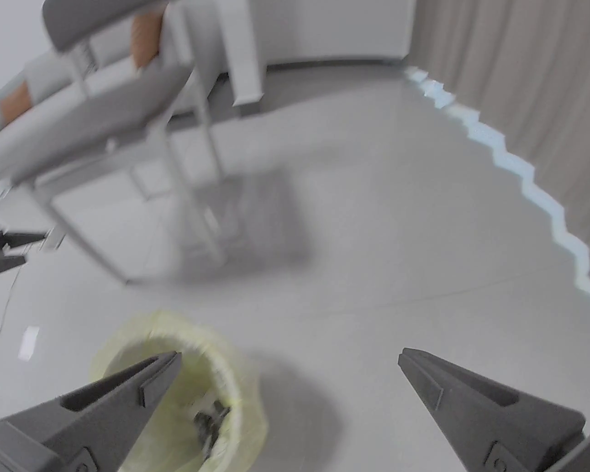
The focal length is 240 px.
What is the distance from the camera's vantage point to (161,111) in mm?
313

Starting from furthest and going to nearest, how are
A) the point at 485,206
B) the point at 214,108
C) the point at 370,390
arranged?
the point at 214,108 > the point at 485,206 > the point at 370,390

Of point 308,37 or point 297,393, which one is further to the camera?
point 308,37

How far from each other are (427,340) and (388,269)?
0.667 feet

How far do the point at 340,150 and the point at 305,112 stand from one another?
1.250ft

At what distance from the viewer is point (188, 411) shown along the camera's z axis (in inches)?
14.69

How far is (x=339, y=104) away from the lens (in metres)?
1.17

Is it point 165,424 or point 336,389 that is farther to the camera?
point 336,389

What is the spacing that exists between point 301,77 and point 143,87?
141.1 centimetres

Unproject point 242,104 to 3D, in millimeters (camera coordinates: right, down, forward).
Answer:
(-262, -667, 1094)

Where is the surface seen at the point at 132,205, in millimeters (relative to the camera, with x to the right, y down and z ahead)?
(-653, -123, 829)

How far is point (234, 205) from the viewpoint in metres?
0.78

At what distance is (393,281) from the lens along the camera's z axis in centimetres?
57.5

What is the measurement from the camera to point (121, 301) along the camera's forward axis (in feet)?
1.92

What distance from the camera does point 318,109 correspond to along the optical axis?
1147 millimetres

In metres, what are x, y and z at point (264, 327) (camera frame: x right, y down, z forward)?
(-0.072, 0.215, 0.532)

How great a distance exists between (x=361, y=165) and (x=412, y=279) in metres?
0.47

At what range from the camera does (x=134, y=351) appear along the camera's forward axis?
0.956 ft

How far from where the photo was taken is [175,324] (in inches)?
12.16

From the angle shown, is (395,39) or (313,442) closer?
(313,442)

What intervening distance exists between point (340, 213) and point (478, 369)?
0.56m

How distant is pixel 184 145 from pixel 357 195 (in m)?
0.86

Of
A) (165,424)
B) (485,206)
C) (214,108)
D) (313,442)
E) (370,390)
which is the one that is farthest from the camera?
(214,108)
